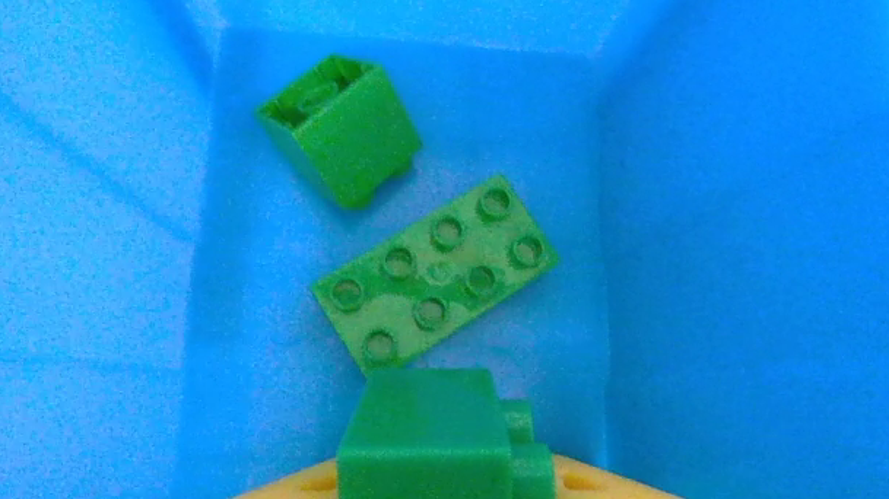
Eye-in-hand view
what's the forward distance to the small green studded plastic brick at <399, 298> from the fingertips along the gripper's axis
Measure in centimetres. 6.8 centimetres
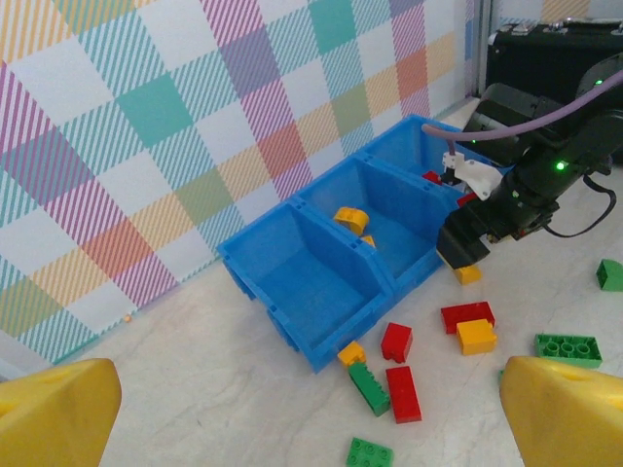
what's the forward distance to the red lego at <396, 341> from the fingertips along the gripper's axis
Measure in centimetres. 32.7 centimetres
